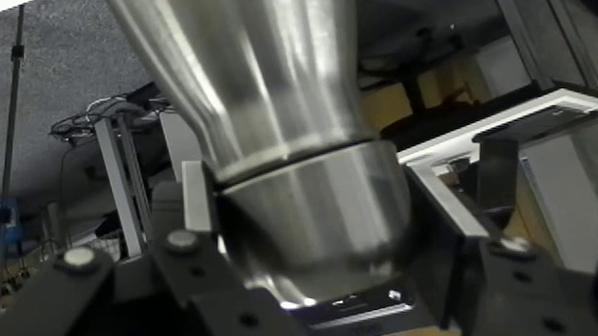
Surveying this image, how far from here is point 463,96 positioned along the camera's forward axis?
3750 millimetres

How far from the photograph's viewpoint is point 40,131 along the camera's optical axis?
2940 mm

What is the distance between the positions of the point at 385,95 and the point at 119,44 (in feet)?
6.28

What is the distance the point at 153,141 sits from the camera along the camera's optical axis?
359.3cm

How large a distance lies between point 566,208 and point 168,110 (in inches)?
72.36

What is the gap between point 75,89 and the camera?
263.4 cm

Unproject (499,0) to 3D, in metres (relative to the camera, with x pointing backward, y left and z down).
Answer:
(-2.124, -0.584, -0.504)

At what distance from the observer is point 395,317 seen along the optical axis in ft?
8.02

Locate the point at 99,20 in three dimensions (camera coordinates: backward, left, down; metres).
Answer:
(-2.139, 0.669, -0.498)

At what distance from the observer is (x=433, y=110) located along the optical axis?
3.50m

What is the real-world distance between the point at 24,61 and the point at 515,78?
251.5cm

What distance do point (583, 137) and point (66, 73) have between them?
7.357 ft

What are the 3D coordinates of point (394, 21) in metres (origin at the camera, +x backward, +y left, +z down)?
(-3.068, -0.409, -0.653)

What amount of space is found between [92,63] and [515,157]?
153.3 cm

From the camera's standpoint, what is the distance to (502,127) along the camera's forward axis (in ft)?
7.13

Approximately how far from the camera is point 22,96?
2.52 m

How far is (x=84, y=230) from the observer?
15.245 ft
